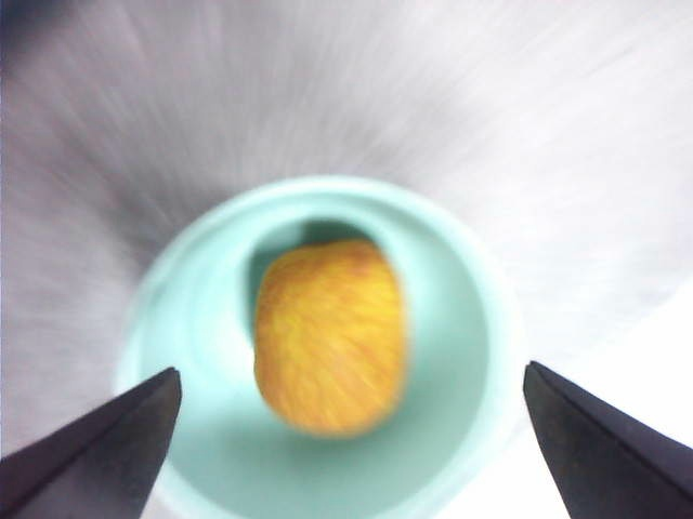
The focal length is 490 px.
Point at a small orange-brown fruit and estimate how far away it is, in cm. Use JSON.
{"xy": [330, 327], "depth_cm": 16.9}
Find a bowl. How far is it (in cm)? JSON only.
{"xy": [236, 464], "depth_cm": 18.4}
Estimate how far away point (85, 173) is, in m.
0.194
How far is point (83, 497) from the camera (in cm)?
8.6
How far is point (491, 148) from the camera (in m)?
0.213
